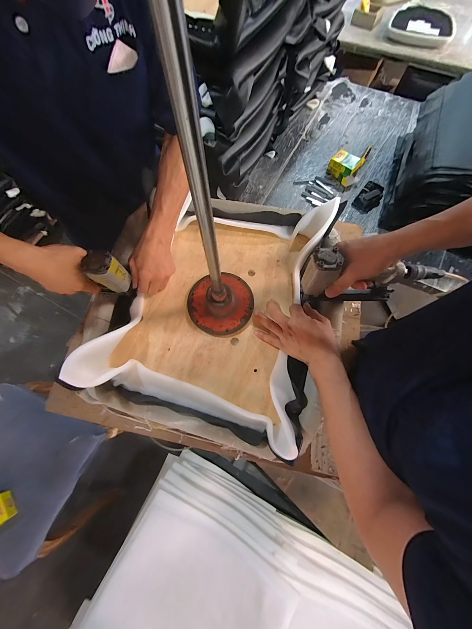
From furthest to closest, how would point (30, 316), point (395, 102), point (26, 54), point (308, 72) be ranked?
point (30, 316), point (395, 102), point (308, 72), point (26, 54)

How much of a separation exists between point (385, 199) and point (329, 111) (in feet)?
1.989

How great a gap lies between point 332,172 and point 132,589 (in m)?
1.822

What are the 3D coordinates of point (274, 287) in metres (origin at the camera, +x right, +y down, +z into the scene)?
(0.089, -0.062, 0.537)

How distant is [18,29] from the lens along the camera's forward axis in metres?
0.270

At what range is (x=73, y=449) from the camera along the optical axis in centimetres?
78.5

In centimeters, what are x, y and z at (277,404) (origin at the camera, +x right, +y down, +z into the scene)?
(7.2, 15.6, 39.9)

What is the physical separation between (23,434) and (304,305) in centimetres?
97.2

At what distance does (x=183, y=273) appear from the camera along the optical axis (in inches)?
21.97

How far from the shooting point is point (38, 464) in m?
0.753

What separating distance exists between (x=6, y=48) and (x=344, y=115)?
141.2cm

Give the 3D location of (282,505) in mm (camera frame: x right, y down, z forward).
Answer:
(262, 1074, 1301)

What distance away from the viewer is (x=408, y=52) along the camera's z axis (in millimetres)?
1582

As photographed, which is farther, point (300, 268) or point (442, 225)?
point (300, 268)

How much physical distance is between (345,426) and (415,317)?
0.186m

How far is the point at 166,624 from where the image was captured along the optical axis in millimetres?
774

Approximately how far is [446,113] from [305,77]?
21.83 inches

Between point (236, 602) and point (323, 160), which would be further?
point (323, 160)

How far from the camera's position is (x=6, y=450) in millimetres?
743

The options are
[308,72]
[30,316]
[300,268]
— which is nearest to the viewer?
[300,268]

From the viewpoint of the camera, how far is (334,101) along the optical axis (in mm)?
1231

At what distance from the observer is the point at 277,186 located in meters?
1.070
